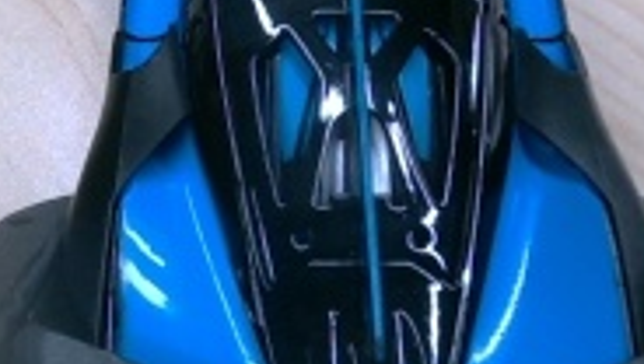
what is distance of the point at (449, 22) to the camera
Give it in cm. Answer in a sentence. The range from the camera to the point at (449, 22) is 8.9 centimeters.
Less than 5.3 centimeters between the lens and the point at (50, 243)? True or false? false
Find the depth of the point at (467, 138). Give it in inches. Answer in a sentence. From the lens, the point at (467, 138) is about 3.0 inches away.
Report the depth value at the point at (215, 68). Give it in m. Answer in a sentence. The distance from the camera to the point at (215, 68) is 0.078 meters.
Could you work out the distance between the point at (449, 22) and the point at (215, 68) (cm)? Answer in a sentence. The point at (449, 22) and the point at (215, 68) sit about 2.9 centimeters from each other.
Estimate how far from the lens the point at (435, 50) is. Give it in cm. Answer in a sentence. The distance between the lens and the point at (435, 50) is 8.3 centimeters.
